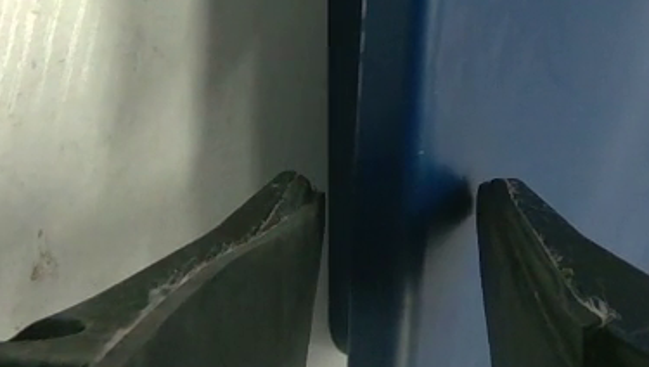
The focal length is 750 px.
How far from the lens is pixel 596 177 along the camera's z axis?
0.194m

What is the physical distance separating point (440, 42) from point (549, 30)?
41mm

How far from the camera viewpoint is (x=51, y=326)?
8.2 cm

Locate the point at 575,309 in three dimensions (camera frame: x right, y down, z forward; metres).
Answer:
(0.027, 0.014, 0.081)

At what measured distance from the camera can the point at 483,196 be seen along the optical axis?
132mm

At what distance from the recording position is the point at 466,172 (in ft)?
0.432

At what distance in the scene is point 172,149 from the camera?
0.163 meters

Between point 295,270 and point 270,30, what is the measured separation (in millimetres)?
76

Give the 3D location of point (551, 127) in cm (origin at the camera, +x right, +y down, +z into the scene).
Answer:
(4.9, -1.2, 15.8)

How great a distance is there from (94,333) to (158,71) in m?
0.087

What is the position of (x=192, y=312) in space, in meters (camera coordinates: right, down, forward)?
(-0.014, 0.013, 0.084)

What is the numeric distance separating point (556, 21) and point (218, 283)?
0.090 m

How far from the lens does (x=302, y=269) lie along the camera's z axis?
129 millimetres

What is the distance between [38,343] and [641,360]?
5.2cm

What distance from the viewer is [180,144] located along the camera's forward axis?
165 mm

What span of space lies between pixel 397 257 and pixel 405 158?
0.018 meters

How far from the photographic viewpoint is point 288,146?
0.195 meters

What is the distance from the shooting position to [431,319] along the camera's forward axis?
0.137 metres
